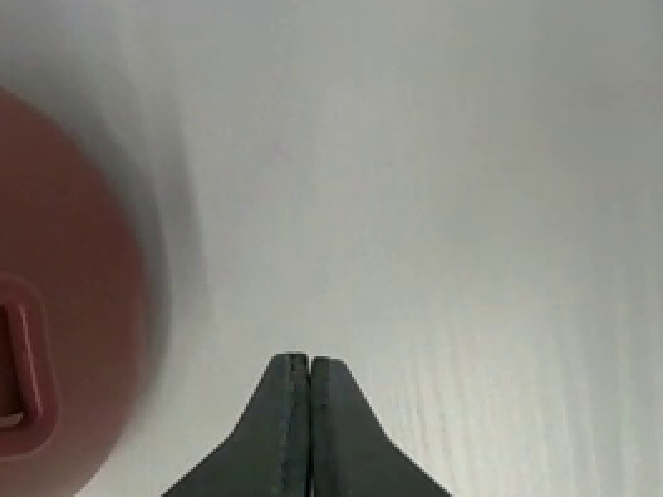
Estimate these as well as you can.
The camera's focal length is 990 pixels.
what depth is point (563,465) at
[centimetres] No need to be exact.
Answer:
25 cm
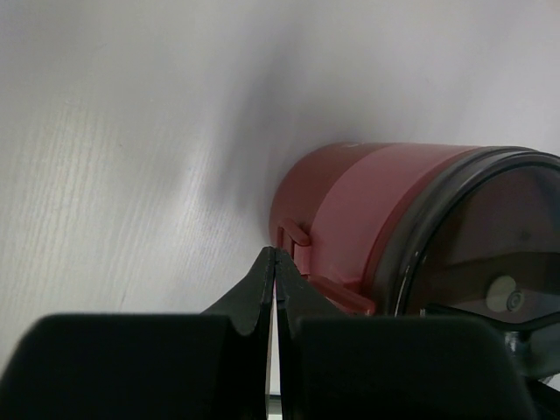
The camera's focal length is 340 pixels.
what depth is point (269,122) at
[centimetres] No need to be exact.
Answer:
29 cm
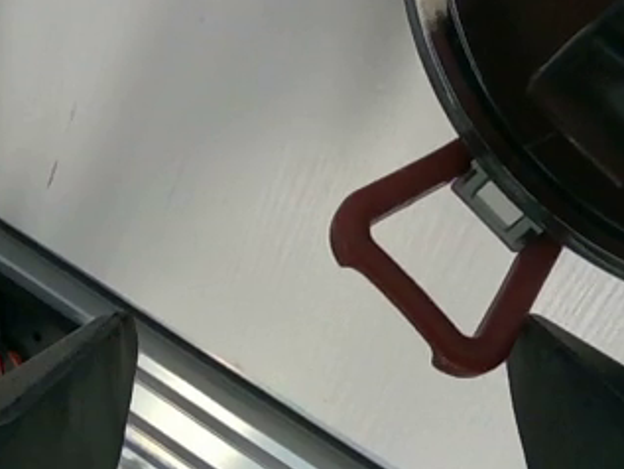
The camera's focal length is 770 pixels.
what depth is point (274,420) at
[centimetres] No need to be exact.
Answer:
40 cm
